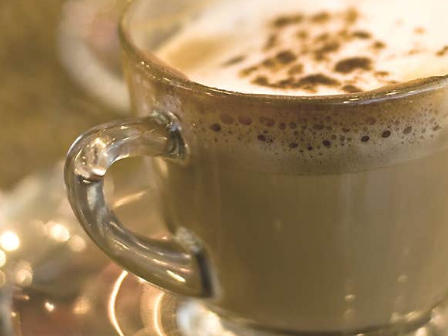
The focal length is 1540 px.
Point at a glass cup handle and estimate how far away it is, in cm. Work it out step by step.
Location: (105, 223)
Edge pixels: (98, 126), (177, 292)
Span in pixels = √((177 - 98)² + (292 - 126)²) = 184 px
Physical span ≈ 3.8 cm
Depth = focal length × physical span / span in pixels = 1540 × 3.8 / 184 = 31.8 cm
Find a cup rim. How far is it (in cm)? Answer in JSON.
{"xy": [319, 99], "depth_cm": 29.9}
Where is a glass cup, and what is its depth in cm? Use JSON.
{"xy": [301, 198], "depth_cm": 31.3}
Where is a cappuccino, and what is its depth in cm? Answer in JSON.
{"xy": [342, 156], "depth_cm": 30.7}
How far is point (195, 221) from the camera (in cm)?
33.2
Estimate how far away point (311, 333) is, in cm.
33.5
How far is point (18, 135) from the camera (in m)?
0.44
